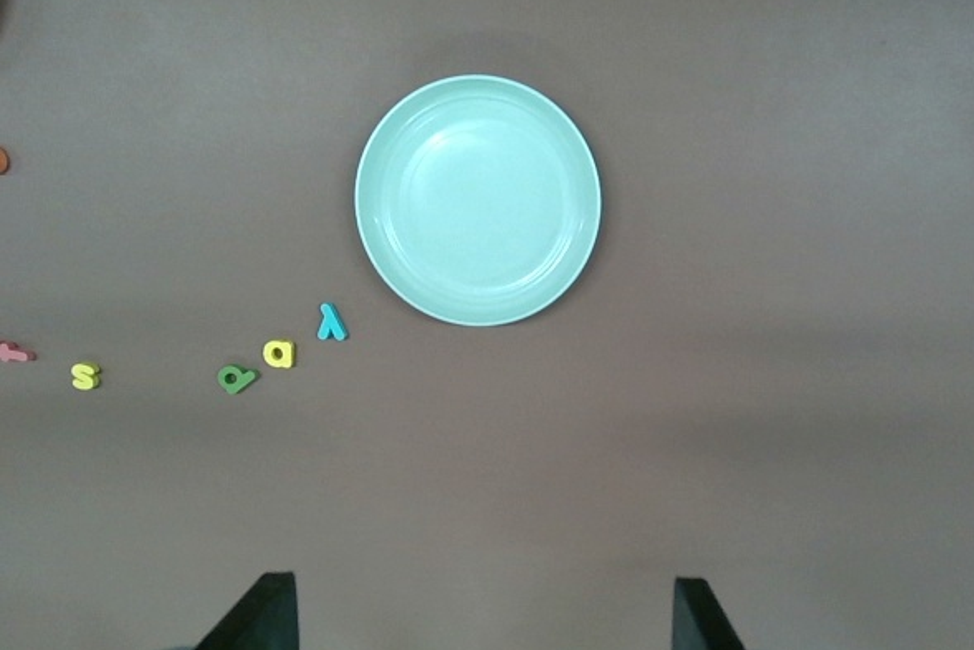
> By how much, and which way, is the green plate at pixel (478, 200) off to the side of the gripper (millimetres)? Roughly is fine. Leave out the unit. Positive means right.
-31
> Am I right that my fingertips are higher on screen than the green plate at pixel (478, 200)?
no
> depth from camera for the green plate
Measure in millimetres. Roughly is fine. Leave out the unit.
534
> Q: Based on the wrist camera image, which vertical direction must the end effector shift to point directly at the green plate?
up
